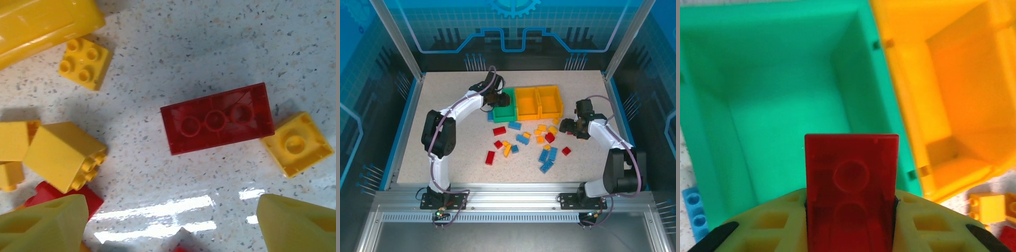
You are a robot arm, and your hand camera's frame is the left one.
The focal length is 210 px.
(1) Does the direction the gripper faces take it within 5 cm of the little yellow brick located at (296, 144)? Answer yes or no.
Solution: No.
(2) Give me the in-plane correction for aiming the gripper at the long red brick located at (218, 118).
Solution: 3.0 cm to the right, 2.0 cm up.
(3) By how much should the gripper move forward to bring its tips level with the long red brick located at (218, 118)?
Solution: 5.2 cm.
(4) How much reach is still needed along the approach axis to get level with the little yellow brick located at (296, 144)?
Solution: 4.7 cm.
